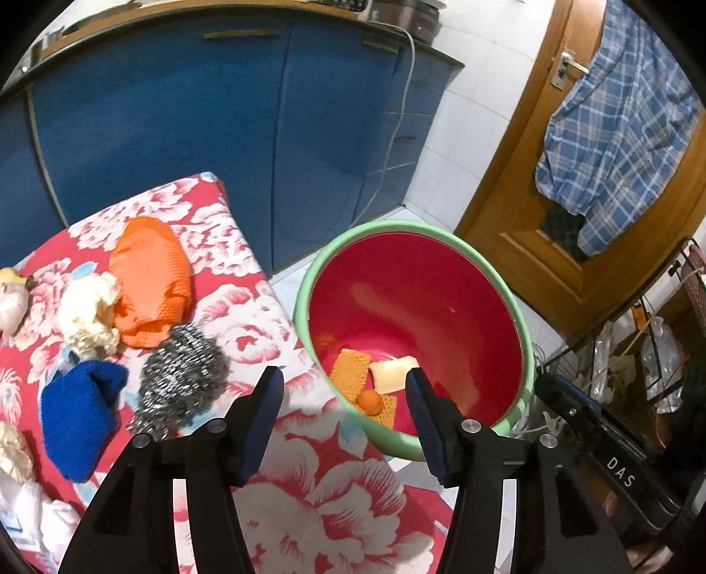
Point (x=508, y=129) is at a depth of 28.9 inches.
The camera depth at point (x=216, y=96) is 13.1 inches.
In this image, the depth of point (x=351, y=360) is roughly 17.3 inches.
Point (x=174, y=274) and point (x=406, y=340) are 14.6 inches apart.
